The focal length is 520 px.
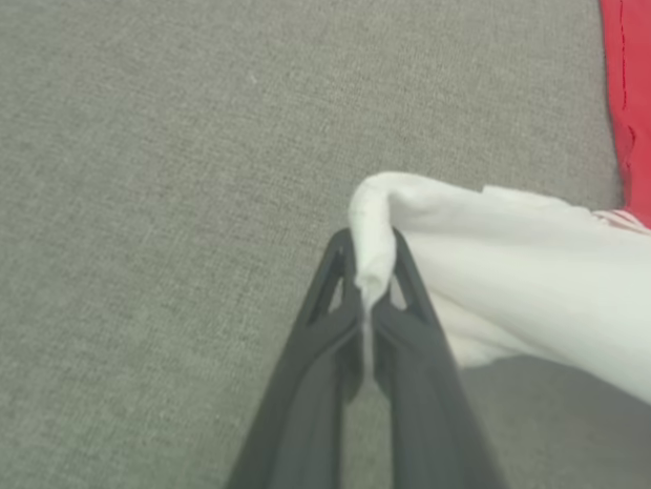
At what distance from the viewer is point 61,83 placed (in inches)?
8.77

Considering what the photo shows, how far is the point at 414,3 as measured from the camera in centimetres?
27.6

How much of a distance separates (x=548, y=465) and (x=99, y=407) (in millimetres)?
143

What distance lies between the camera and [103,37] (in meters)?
0.24

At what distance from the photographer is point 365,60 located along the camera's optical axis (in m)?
0.24

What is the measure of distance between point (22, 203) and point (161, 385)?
3.27 inches

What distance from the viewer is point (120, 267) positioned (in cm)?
18.5

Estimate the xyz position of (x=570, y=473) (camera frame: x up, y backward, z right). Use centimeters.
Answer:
(-7.6, -16.5, 8.0)

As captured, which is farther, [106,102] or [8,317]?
[106,102]

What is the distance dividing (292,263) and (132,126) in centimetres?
8.7

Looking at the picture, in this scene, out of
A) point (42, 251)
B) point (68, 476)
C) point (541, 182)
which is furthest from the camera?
point (541, 182)

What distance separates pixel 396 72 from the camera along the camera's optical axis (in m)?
0.24

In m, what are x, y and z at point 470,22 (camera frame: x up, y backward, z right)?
(0.124, -0.273, 0.081)

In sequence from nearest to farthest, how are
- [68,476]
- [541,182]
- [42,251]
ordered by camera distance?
[68,476] → [42,251] → [541,182]

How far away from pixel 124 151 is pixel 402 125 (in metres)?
0.11

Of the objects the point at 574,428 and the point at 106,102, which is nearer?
the point at 574,428

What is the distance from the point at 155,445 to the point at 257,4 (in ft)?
0.68

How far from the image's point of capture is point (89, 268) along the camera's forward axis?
18.4cm

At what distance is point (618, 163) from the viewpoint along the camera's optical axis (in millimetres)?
227

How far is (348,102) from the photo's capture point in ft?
0.76

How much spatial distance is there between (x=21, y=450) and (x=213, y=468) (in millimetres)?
55

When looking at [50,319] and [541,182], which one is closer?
[50,319]

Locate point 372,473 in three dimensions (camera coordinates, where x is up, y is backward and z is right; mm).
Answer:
(-69, -159, 14)
